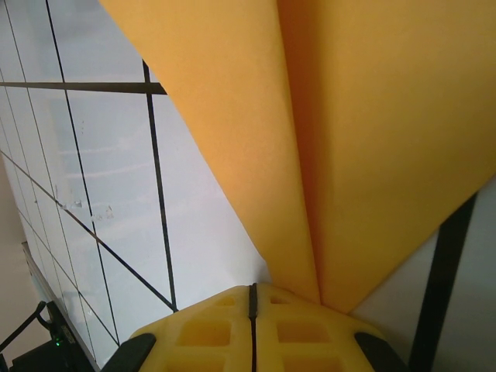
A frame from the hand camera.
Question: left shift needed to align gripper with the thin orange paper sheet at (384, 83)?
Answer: No.

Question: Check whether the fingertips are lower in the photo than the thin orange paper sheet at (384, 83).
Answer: Yes.

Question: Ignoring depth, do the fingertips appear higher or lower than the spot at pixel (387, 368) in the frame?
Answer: Higher.

